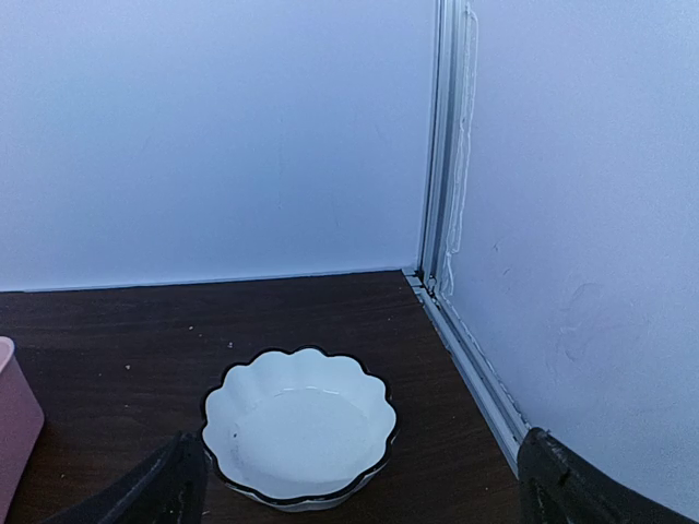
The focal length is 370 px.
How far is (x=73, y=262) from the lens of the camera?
44.4cm

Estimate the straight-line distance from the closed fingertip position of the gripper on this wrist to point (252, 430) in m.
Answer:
0.192

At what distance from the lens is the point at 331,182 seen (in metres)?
0.474

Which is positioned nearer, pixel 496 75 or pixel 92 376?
pixel 92 376

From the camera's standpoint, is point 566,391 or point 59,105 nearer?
point 566,391

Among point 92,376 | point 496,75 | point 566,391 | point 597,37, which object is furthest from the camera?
point 496,75

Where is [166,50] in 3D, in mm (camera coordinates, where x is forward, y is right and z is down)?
(362, -230, -255)

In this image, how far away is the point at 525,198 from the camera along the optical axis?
32.9cm

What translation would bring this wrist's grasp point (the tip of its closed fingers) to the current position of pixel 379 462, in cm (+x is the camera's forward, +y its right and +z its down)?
(11.2, 1.3, 7.0)

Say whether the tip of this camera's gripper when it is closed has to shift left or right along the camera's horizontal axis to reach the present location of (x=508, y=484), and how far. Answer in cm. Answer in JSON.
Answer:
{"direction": "right", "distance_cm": 11.4}

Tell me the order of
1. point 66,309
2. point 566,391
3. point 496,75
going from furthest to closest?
point 66,309
point 496,75
point 566,391

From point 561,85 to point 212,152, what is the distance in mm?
394

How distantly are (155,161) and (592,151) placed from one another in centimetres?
47.5

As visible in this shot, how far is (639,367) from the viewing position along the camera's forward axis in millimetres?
189

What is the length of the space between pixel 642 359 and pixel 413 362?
21.6 centimetres

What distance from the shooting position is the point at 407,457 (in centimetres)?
25.4

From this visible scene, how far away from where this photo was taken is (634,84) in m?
0.179

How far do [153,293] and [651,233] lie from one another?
526 mm

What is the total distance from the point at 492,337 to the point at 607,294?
17.7 cm

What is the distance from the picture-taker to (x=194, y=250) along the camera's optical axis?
47.6 cm

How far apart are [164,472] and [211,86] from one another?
0.435 meters

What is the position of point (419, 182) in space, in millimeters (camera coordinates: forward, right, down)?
(498, 89, -106)

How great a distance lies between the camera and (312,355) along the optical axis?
0.292 m

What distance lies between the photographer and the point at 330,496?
7.19 inches

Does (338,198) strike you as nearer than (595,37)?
No

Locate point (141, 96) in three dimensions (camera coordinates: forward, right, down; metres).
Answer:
(0.379, -0.266, -0.203)

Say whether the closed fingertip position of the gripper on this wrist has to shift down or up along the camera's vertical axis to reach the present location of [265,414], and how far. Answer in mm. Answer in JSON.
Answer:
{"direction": "down", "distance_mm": 65}
